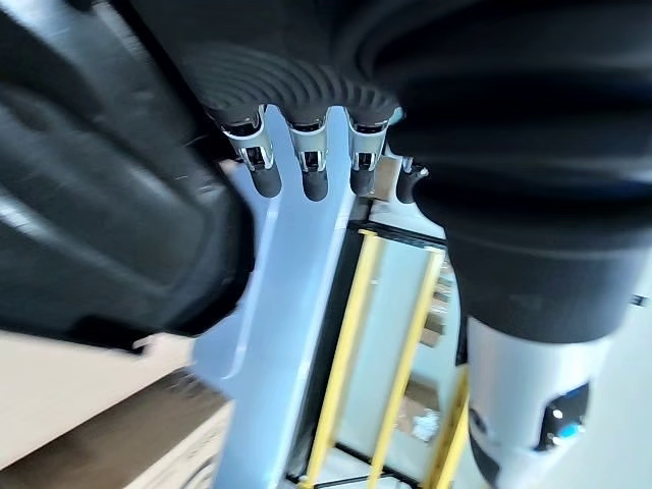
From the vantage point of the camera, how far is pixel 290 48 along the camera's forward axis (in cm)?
6.6

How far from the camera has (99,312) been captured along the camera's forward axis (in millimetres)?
166

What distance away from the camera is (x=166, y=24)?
0.217 feet

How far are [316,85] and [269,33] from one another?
0.016 metres

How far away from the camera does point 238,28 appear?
0.063 metres

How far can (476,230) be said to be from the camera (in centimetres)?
6.2

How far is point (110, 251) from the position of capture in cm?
15.6

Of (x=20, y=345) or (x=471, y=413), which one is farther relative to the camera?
(x=20, y=345)

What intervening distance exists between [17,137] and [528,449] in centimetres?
18.5

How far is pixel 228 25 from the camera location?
0.063 metres

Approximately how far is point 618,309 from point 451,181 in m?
0.040

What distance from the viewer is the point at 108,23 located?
116 millimetres

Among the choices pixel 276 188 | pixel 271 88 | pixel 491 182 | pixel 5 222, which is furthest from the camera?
pixel 276 188

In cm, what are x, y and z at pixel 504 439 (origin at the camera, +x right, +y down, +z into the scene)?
(4.4, 4.5, 8.2)

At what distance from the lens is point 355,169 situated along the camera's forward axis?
16.7cm

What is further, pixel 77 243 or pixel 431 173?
pixel 77 243

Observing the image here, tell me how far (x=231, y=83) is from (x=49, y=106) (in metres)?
0.083

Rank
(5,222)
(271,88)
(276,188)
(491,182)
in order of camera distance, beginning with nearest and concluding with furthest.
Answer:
1. (491,182)
2. (271,88)
3. (5,222)
4. (276,188)

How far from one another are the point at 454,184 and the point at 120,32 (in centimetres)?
14.0

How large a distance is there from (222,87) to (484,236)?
74mm

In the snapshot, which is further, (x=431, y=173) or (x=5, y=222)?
(x=5, y=222)

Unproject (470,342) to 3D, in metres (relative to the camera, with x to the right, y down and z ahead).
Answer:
(0.035, 0.020, 0.081)

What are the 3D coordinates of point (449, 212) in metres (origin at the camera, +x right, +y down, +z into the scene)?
(0.024, -0.010, 0.065)
